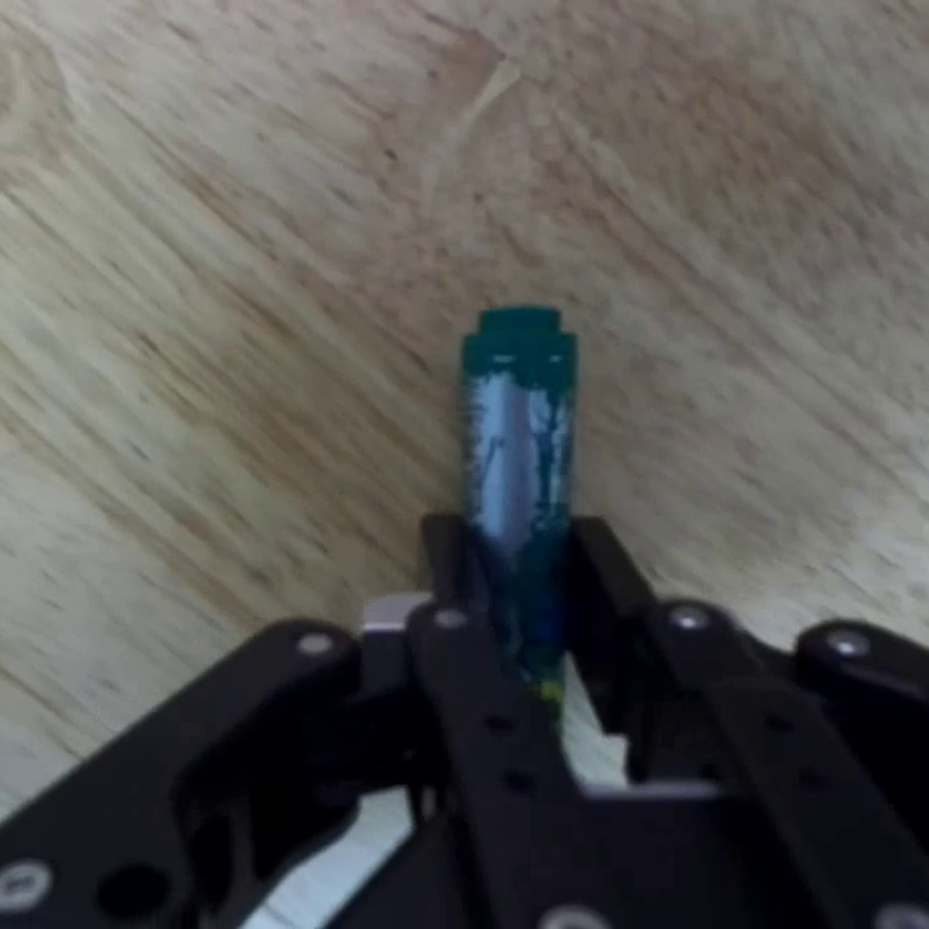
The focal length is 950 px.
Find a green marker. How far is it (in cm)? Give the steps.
Position in the image: (519, 359)
Opposite edges: (466, 506), (568, 506)
Span in pixels = 568 − 466 = 102 px
Physical span ≈ 1.7 cm
Distance from the camera = focal length × physical span / span in pixels = 950 × 1.7 / 102 = 15.8 cm
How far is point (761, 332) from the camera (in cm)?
17.3
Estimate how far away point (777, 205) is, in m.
0.172
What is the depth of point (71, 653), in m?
0.175
